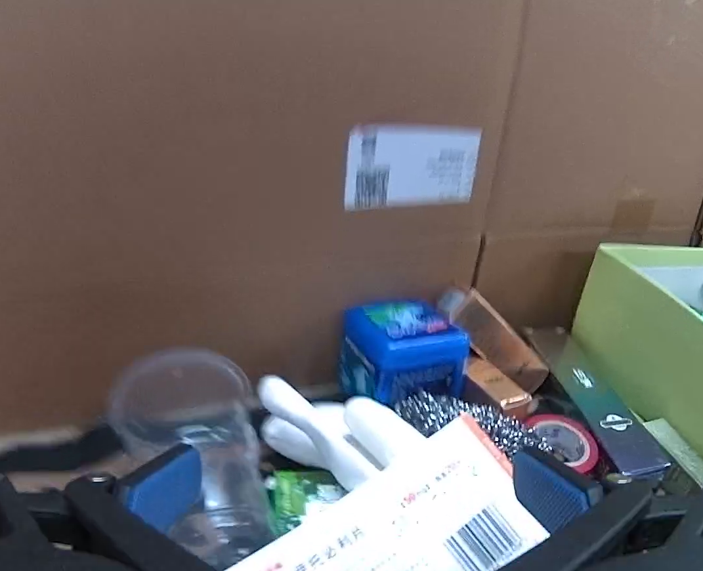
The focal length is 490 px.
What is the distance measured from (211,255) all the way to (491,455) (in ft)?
0.502

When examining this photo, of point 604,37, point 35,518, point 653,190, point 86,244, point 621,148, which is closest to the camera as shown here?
point 35,518

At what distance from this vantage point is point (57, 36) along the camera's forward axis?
15.1cm

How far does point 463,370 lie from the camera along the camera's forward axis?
25.6 cm

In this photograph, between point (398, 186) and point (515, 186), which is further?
point (515, 186)

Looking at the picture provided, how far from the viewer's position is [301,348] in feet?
0.897

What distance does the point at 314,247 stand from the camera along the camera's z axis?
248 mm

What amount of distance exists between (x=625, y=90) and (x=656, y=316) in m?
0.165

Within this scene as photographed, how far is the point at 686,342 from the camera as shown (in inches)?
9.52

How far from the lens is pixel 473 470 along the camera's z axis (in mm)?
168

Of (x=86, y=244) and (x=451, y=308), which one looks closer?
(x=86, y=244)

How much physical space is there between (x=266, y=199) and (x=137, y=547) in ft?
0.589

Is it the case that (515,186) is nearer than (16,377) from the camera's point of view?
No

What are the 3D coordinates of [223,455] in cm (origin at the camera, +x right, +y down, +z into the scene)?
(-4.8, 6.2, 17.0)

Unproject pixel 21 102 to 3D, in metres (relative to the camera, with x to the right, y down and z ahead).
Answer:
(-0.133, -0.078, 0.156)

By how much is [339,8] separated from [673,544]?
0.734ft

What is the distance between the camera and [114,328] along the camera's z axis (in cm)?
21.8

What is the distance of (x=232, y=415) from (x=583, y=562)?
0.153 m

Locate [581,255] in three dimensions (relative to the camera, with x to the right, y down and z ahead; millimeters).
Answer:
(179, -26, 353)

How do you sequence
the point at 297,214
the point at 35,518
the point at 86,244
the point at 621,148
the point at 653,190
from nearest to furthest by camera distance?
the point at 35,518, the point at 86,244, the point at 297,214, the point at 621,148, the point at 653,190

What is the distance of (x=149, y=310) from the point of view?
8.77 inches

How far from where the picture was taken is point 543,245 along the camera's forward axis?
1.075 ft

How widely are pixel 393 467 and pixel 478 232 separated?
172 mm
